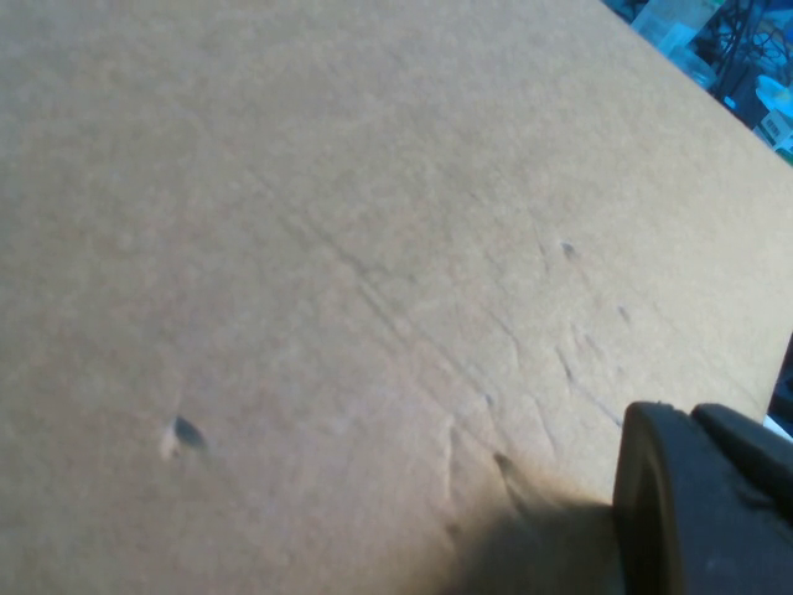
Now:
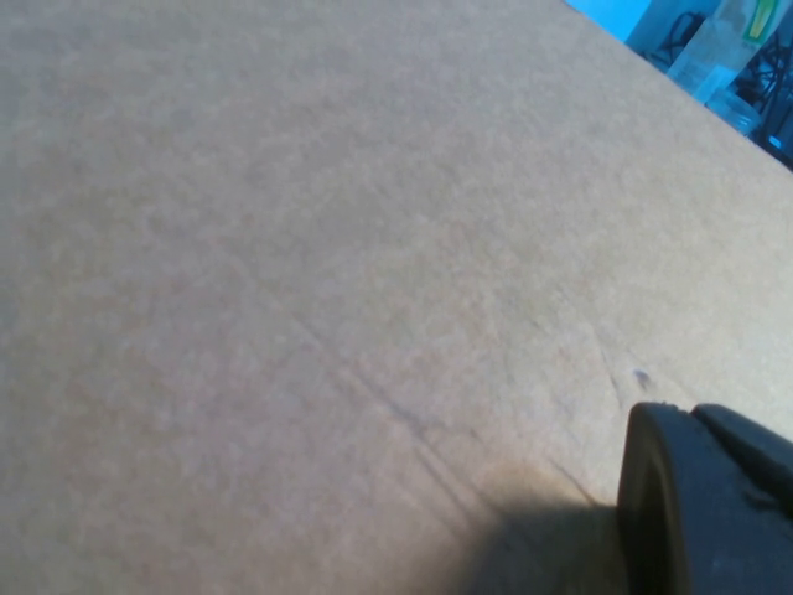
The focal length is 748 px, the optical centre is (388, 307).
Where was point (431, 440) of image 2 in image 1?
[373, 279]
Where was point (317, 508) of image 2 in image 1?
[269, 322]
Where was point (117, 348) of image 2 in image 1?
[82, 178]
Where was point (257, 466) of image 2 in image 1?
[213, 284]
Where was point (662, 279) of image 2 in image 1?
[594, 169]
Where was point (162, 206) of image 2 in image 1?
[122, 63]
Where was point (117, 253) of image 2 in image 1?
[80, 99]
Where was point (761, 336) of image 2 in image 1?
[682, 224]
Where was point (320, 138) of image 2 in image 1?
[273, 18]
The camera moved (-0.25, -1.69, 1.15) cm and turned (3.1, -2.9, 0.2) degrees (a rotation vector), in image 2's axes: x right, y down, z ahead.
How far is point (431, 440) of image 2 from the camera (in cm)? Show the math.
Same point in image 1: (373, 279)
Lens distortion: small
Corrected for the turn = (373, 279) rotated by (-3.1, 2.9, -0.2) degrees = (411, 319)
Disparity in y = 319 - 440 = -121 px
Pixels from centre = 319 - 307 = 12 px
Depth = (focal length × move down - pixels from centre × move ahead) / disparity = (748 × (-1.69) - 12 × 1.15) / (-121) = (-1264.12 - 13.8) / (-121) = -1277.92 / (-121) = 10.6 cm
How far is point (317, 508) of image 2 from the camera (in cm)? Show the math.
Same point in image 1: (269, 322)
Lens distortion: small
Corrected for the turn = (269, 322) rotated by (-3.1, 2.9, -0.2) degrees = (307, 363)
Disparity in y = 363 - 508 = -145 px
Pixels from centre = 363 - 307 = 56 px
Depth = (focal length × move down - pixels from centre × move ahead) / disparity = (748 × (-1.69) - 56 × 1.15) / (-145) = (-1264.12 - 64.4) / (-145) = -1328.52 / (-145) = 9.2 cm
